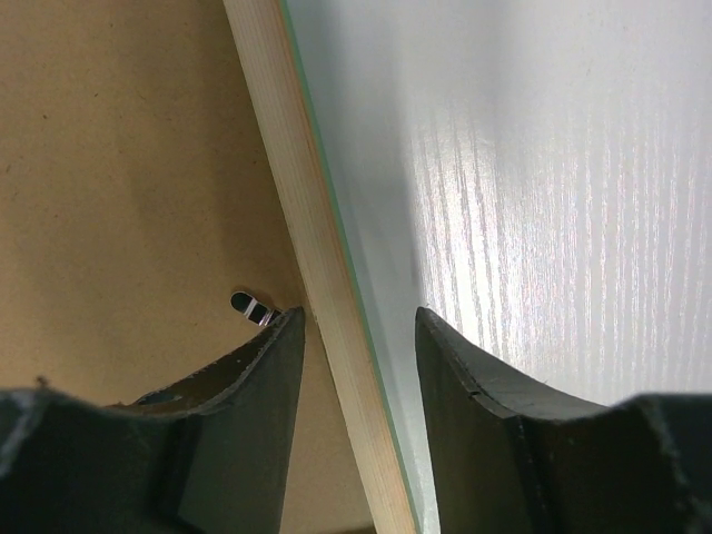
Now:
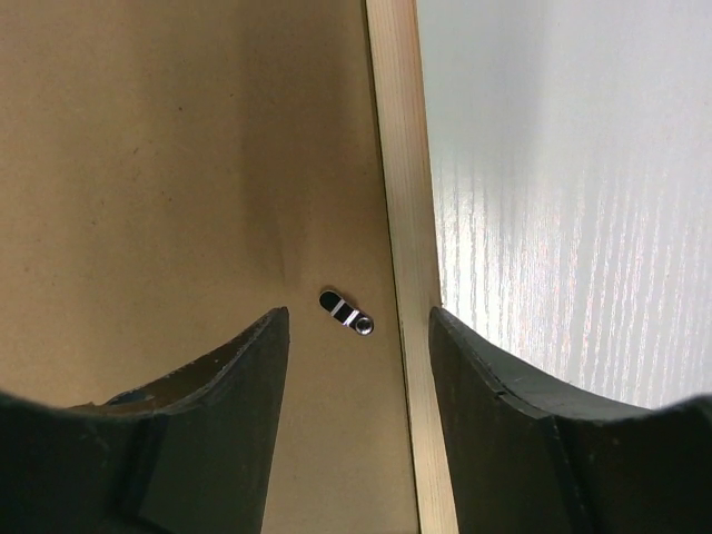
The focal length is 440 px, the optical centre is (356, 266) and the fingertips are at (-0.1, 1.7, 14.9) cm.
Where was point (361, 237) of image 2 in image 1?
[263, 231]
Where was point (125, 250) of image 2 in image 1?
[21, 275]
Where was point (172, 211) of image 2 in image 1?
[61, 228]
